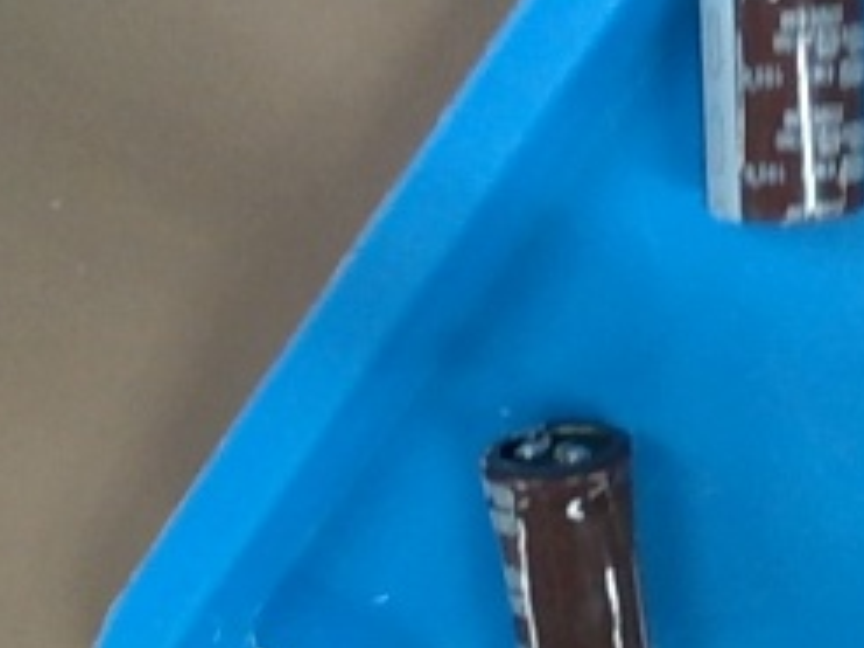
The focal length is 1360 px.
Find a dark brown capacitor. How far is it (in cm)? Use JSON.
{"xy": [557, 485], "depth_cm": 24.6}
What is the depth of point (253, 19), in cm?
25.7
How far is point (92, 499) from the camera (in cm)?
28.3
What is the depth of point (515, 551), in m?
0.250
